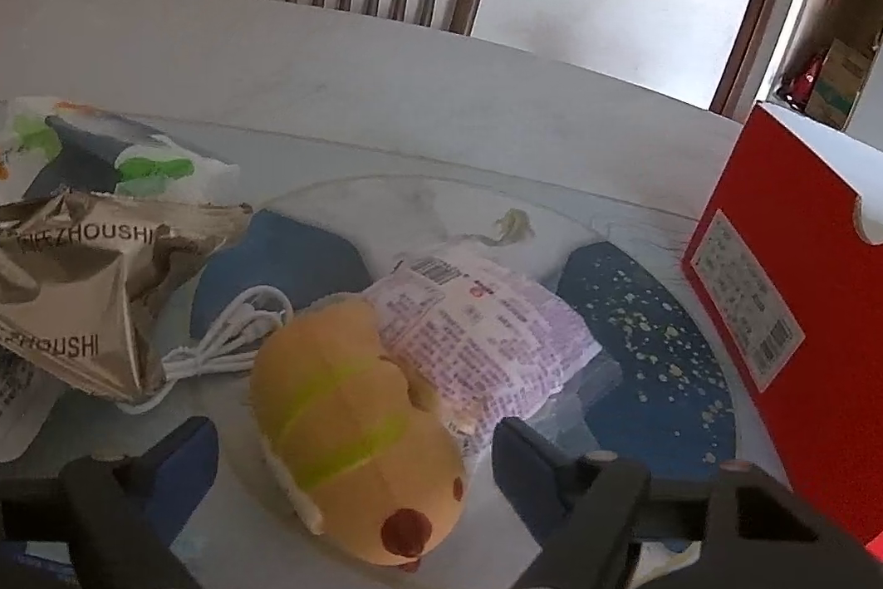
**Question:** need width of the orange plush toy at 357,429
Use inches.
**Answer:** Approximately 2.0 in.

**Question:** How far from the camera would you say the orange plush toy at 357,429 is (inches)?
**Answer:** 6.0 in or so.

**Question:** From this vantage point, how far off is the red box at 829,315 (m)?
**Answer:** Close to 0.206 m.

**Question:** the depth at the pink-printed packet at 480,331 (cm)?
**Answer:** It's about 19.1 cm away.

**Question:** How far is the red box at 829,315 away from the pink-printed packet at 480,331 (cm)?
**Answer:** 16.2 cm or so.

